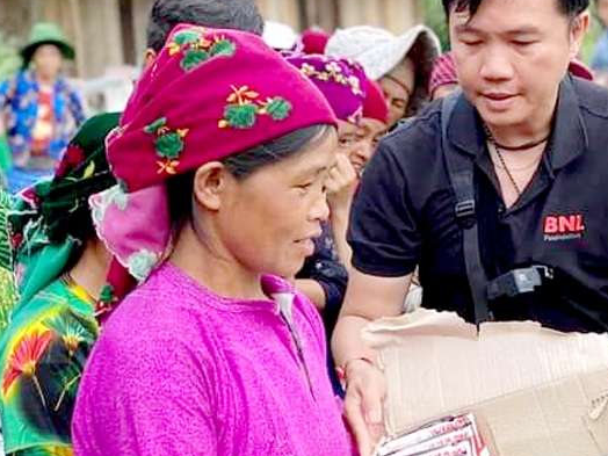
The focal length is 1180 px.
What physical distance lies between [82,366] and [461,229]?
82cm

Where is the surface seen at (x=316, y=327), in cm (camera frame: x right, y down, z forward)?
(2, 17, 205)

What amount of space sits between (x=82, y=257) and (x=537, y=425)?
0.87 m

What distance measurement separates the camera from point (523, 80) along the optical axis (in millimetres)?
2275

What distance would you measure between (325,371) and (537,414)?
1.20 ft

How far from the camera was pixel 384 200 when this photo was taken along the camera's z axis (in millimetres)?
2446

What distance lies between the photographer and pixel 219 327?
176 centimetres

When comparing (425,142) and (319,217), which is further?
(425,142)

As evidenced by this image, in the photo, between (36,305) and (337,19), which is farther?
(337,19)

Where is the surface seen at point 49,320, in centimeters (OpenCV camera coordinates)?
(-44, 16, 206)

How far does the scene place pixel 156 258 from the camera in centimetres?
184

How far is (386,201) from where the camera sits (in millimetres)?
2444

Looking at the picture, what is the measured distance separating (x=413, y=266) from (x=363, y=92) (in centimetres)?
97

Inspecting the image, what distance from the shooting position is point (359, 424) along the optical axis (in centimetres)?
202

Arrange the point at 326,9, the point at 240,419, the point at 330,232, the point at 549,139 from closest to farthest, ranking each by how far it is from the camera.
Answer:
1. the point at 240,419
2. the point at 549,139
3. the point at 330,232
4. the point at 326,9

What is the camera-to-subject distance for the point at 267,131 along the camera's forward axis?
5.62ft

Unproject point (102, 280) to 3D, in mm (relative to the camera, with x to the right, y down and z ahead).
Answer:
(-360, 93, 2129)

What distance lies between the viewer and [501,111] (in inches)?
91.4

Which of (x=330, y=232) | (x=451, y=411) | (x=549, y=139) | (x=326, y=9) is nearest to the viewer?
(x=451, y=411)

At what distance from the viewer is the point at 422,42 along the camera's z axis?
409 centimetres

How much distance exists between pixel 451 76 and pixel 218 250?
2.21 m

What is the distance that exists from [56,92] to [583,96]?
253 inches
